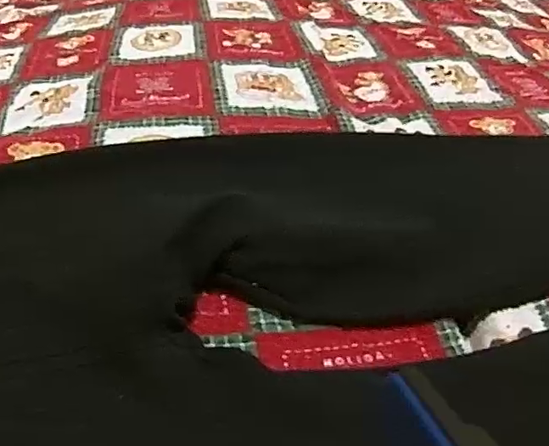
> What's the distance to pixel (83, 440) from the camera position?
7 inches.
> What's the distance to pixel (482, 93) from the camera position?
17 inches.
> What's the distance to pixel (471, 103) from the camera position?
17 inches.
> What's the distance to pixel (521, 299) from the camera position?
10 inches.
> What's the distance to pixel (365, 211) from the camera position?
12 inches.
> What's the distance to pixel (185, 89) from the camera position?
16 inches.
